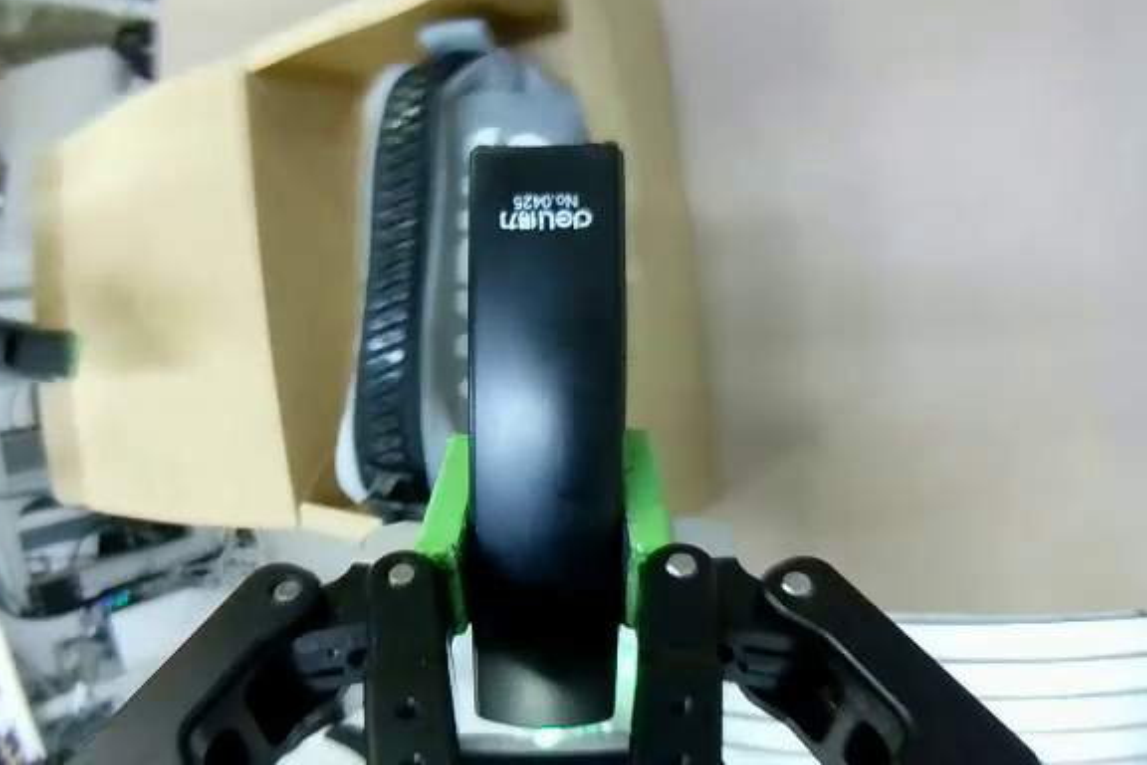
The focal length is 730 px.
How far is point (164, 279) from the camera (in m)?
0.36
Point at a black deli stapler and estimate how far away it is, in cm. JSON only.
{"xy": [548, 347], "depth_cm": 11.7}
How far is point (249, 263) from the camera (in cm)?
33.3
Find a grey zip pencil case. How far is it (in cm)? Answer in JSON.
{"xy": [417, 246], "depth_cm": 27.1}
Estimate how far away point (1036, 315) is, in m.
0.23
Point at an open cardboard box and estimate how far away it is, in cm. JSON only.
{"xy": [154, 305], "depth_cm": 36.1}
